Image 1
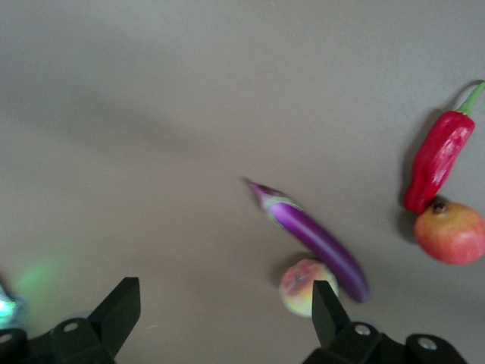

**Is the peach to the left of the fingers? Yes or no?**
no

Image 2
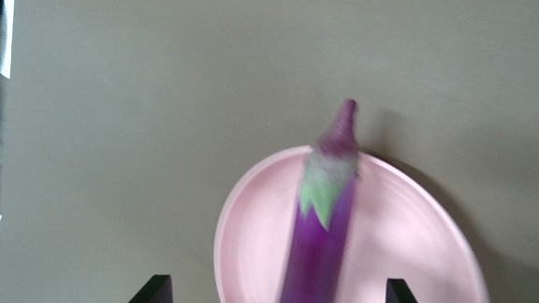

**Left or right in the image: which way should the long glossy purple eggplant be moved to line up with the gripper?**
left

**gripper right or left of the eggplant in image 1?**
left

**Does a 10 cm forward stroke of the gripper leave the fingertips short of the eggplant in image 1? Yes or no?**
yes

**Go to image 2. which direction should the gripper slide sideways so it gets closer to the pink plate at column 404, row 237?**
right

